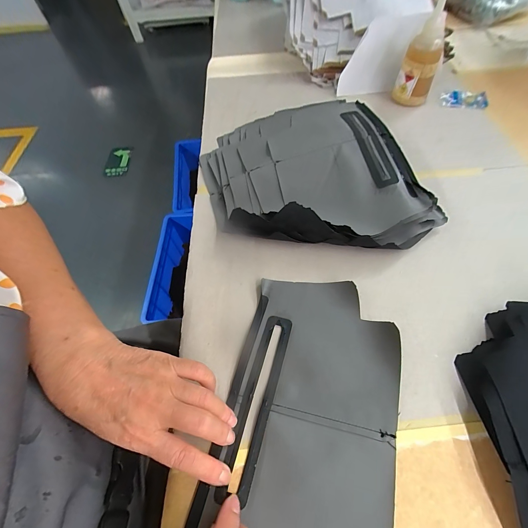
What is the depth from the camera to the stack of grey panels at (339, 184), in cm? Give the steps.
Edge pixels: (201, 174), (434, 195)
Actual span across the view: about 34.9 cm
Span in pixels = sqrt((434 - 201)^2 + (195 - 174)^2) = 234 px
Focal length: about 270 px
Distance = focal length * actual span / span in pixels = 270 * 34.9 / 234 = 40.3 cm
